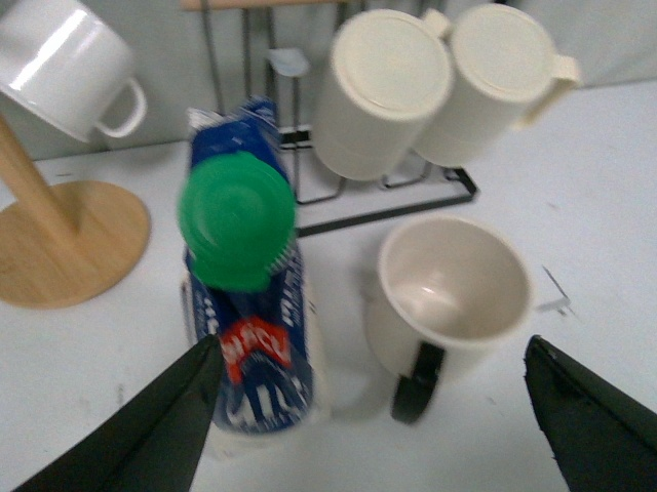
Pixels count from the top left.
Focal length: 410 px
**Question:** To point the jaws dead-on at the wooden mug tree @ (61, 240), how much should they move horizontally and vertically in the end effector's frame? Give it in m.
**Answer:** left by 0.213 and down by 0.078

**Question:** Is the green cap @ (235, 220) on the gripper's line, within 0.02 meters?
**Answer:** no

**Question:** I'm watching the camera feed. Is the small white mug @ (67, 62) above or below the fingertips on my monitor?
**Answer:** above

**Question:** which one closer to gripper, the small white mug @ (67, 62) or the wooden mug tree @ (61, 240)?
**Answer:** small white mug

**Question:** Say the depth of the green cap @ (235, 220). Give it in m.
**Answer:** 0.101

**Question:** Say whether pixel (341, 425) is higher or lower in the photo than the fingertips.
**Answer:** lower

